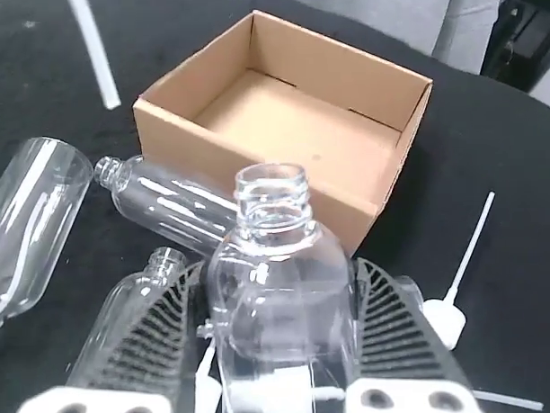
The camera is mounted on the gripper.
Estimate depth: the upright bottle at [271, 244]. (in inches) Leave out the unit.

4.2

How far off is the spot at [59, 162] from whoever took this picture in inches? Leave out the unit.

9.1

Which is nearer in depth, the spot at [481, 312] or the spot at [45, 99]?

spot at [481, 312]

